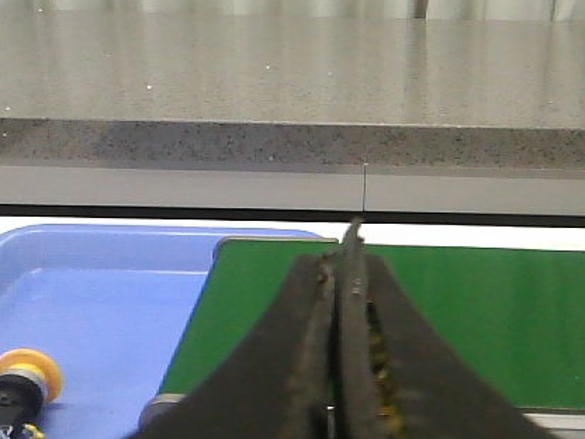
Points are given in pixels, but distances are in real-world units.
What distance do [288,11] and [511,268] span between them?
79.7 centimetres

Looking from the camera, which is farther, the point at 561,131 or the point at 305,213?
the point at 305,213

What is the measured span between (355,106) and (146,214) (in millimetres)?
219

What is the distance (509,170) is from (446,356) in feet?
1.814

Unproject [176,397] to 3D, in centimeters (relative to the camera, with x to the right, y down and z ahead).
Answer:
(-5.1, 7.8, 32.2)

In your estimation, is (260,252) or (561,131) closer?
(260,252)

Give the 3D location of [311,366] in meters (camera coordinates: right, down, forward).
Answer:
(0.002, 0.017, 0.085)

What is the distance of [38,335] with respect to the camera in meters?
0.483

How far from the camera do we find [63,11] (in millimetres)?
1109

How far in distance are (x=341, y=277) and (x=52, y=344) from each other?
40.2 centimetres

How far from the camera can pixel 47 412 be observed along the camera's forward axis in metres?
0.418

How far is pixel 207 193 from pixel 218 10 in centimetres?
57.4

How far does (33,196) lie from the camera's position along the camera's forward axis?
0.656 metres

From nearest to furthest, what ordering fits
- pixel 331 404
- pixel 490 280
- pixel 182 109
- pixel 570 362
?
pixel 331 404, pixel 570 362, pixel 490 280, pixel 182 109

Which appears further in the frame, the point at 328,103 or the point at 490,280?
the point at 328,103

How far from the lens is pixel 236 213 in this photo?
65.6cm

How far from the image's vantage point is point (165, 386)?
1.086ft

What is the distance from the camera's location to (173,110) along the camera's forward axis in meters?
0.629

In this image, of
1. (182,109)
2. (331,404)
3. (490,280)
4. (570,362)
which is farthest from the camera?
(182,109)

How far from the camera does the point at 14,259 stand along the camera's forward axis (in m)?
0.545

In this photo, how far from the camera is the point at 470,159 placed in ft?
1.973

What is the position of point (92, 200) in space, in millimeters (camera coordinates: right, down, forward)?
(-185, -19, 656)

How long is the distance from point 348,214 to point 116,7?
0.683 meters
